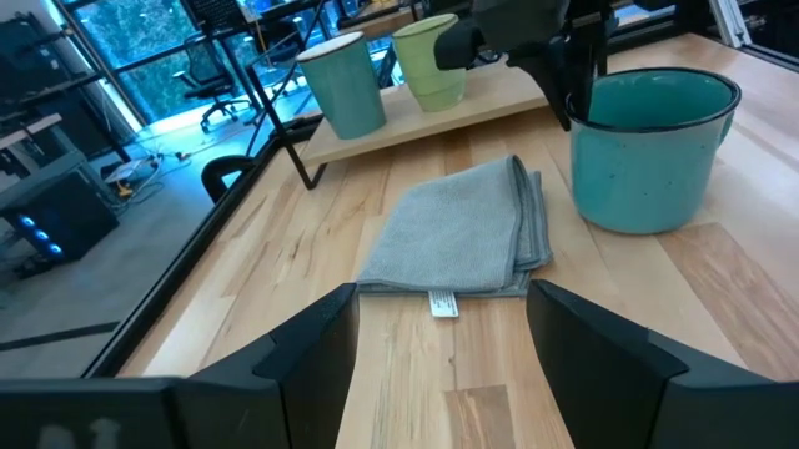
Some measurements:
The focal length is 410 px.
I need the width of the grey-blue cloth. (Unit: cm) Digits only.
15.4
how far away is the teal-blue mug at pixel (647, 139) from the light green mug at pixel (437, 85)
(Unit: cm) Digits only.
31.7
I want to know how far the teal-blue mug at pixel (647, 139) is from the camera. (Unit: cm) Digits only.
26.4
